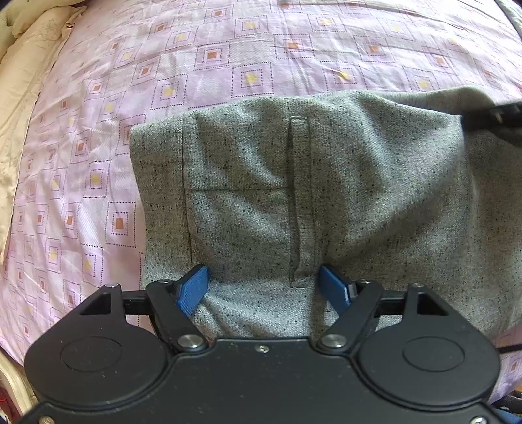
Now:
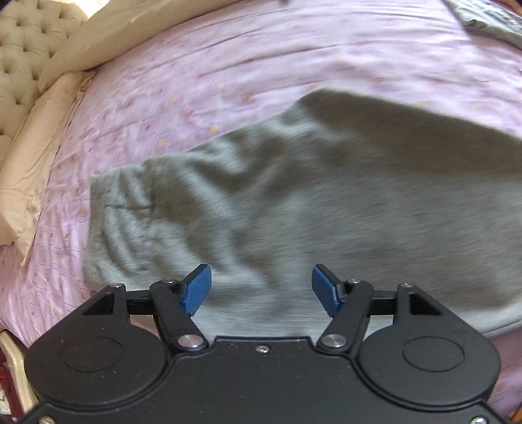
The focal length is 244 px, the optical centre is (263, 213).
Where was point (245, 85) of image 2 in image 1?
[365, 31]
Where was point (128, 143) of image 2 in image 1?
[178, 75]
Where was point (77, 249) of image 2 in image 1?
[95, 242]
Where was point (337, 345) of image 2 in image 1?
on the gripper
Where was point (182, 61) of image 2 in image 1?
out of view
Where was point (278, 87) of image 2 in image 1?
[407, 48]
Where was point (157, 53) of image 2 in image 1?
out of view
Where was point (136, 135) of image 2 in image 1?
[192, 64]
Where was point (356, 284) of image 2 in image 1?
on the gripper
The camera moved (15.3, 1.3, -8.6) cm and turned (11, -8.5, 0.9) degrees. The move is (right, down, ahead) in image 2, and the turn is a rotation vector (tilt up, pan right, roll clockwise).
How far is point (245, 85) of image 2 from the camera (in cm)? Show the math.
Same point in image 1: (365, 31)
Lens distortion: too large to triangulate
Depth ≈ 28.2 cm
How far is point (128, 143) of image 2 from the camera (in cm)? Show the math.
Same point in image 1: (178, 75)
Lens distortion: too large to triangulate
Depth ≈ 32.0 cm
